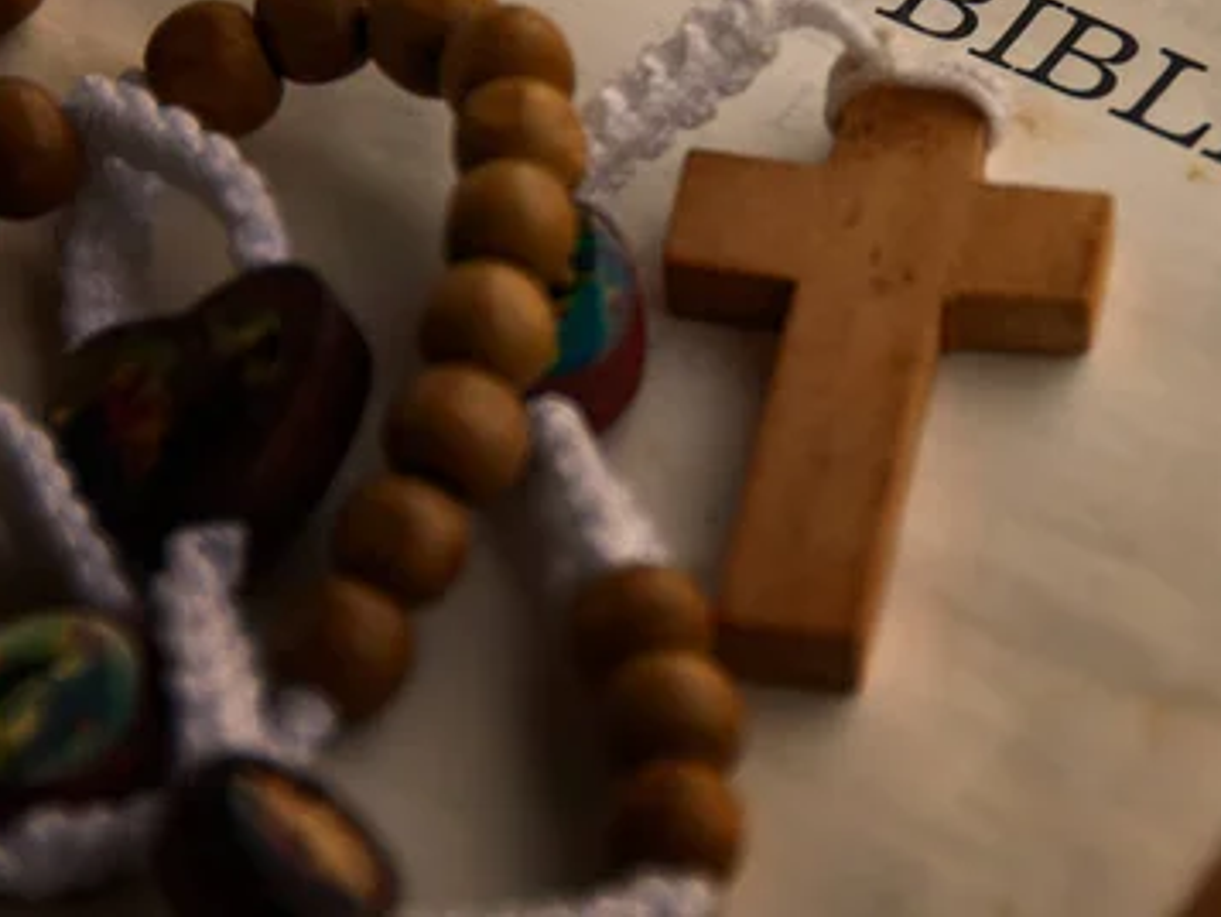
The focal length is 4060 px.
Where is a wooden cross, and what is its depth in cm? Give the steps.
Location: (867, 347)
Edges: (757, 675), (942, 94)
Apparent span = √((942 − 757)² + (675 − 94)²) = 610 px
Physical span ≈ 3.9 cm
Depth = focal length × physical span / apparent span = 4060 × 3.9 / 610 = 26.0 cm
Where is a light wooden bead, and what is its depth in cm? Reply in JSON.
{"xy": [347, 644], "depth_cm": 23.7}
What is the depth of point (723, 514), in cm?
25.2
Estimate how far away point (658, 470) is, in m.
0.254
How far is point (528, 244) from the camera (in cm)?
24.7
